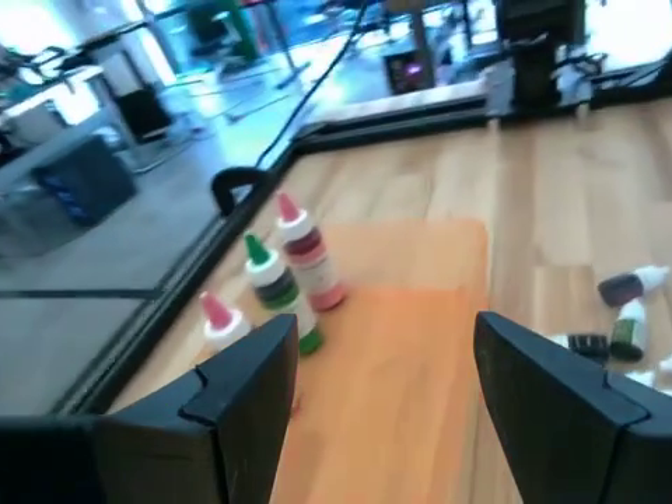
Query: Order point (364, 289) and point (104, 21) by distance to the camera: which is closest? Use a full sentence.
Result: Between point (104, 21) and point (364, 289), the nearer to the camera turns out to be point (364, 289).
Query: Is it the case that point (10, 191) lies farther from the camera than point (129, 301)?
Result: yes
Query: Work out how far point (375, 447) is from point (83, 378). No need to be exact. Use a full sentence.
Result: Measured in 3D, the distance from point (375, 447) to point (83, 378) is 6 feet.
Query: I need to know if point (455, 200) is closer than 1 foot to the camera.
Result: no
